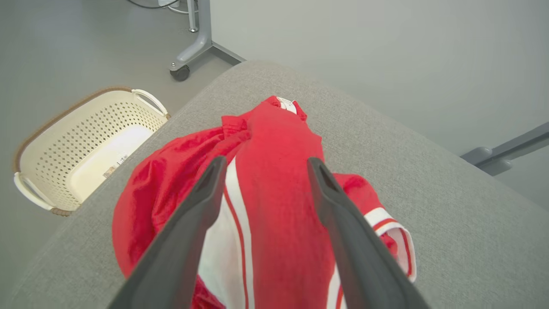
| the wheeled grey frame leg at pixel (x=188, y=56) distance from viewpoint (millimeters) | 775 |
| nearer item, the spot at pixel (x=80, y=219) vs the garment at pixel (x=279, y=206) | garment at pixel (x=279, y=206) |
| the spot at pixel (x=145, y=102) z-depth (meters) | 0.55 |
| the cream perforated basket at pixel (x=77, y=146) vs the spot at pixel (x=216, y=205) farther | cream perforated basket at pixel (x=77, y=146) |
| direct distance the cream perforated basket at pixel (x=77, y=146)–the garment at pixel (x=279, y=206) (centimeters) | 63 |
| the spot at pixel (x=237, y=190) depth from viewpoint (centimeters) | 15 |
